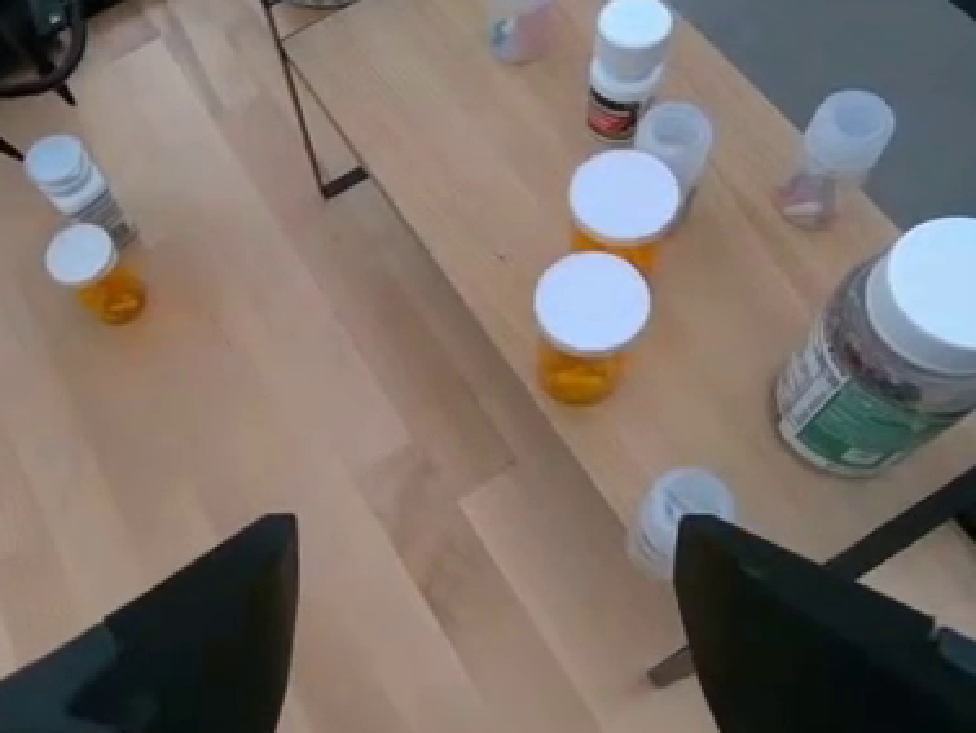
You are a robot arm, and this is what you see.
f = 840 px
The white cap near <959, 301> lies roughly 239 millimeters from the fingertips.
